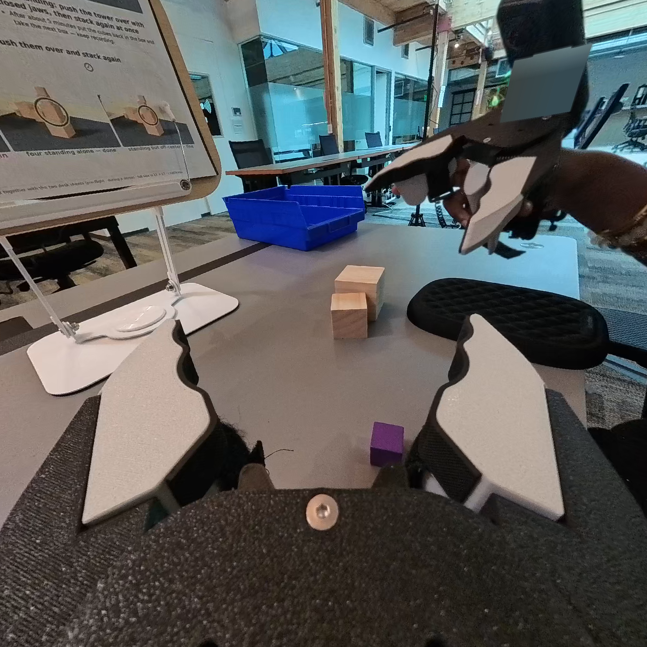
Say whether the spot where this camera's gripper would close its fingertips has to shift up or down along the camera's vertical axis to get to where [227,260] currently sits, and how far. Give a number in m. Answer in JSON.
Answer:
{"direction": "up", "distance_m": 0.126}

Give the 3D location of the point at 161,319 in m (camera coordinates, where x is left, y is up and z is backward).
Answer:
(0.218, 0.005, -0.366)

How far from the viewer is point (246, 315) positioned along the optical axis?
1.231 ft

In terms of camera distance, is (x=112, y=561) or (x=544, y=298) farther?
(x=544, y=298)

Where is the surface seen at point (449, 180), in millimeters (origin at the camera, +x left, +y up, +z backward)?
(-134, 152, -289)

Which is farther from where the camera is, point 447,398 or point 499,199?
point 499,199

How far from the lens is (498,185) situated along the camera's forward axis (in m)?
0.207

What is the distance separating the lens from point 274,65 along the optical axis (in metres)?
4.649

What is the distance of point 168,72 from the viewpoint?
1.049ft

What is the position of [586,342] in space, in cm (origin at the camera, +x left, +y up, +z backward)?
(-23.2, -1.7, -23.9)

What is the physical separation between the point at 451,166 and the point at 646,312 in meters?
1.926

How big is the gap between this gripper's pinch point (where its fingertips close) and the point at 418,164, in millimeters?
219

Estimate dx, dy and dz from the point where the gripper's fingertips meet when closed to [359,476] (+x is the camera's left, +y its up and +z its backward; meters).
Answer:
(-0.024, -0.109, -0.034)

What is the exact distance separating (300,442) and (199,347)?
0.183m

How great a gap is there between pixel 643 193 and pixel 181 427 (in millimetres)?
394

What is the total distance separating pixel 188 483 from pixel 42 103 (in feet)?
1.214

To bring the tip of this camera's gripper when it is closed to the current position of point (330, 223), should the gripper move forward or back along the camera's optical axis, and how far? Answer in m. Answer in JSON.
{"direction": "forward", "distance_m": 0.442}

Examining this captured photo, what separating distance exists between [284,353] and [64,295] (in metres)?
0.480

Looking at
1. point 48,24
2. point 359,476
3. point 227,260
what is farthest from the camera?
point 227,260

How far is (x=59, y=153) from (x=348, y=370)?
34.0 centimetres

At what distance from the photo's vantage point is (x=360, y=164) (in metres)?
3.286

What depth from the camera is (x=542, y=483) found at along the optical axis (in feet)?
0.187

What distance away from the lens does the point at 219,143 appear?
15.541 feet

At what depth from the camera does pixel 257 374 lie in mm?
270

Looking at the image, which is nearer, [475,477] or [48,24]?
[475,477]

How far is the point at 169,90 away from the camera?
12.67 inches

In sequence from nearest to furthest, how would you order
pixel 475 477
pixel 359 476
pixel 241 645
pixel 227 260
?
pixel 241 645 → pixel 475 477 → pixel 359 476 → pixel 227 260
